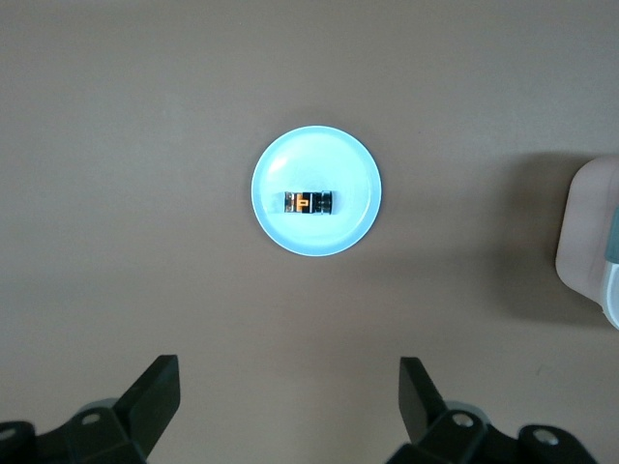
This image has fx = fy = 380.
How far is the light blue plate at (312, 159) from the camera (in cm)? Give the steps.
Real size ≈ 18.7 cm
Opposite edges: (316, 126), (316, 255)
Size in pixels = 255 − 126 = 129 px
Distance = focal length × real size / size in pixels = 380 × 18.7 / 129 = 55.1 cm
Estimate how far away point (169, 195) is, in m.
0.559
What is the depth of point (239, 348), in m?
0.595
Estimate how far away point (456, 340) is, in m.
0.586
